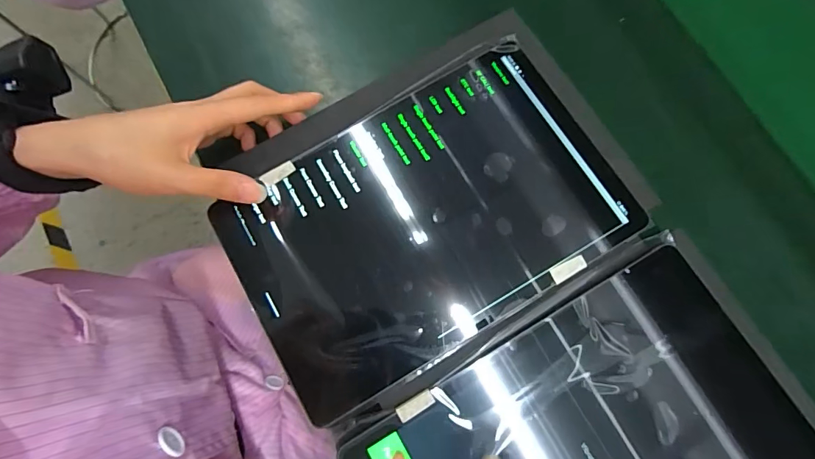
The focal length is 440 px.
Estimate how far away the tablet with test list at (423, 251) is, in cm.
29.3
